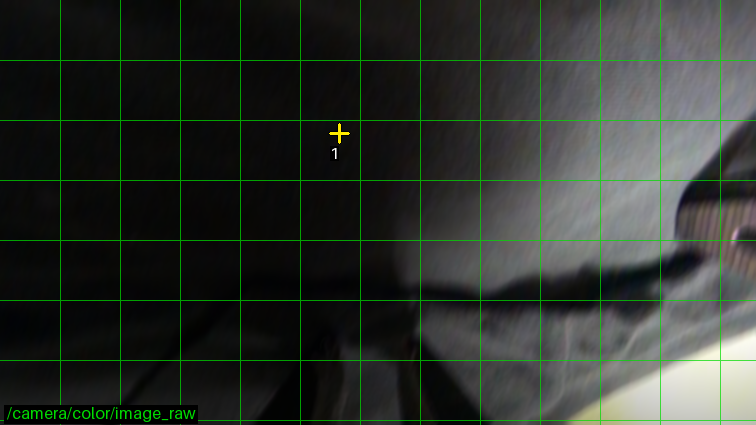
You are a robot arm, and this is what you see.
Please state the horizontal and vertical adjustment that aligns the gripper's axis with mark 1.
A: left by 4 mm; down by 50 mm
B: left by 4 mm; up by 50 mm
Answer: B
